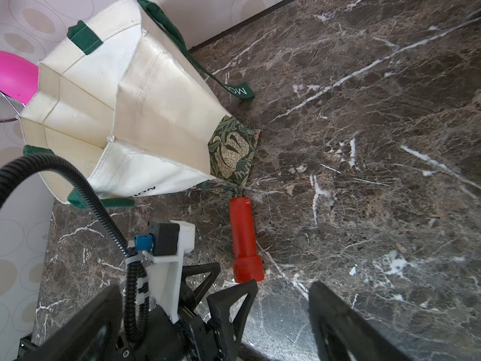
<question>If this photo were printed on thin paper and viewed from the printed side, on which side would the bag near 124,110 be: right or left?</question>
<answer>Left</answer>
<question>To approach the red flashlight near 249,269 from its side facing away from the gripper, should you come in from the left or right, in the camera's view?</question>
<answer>Right</answer>
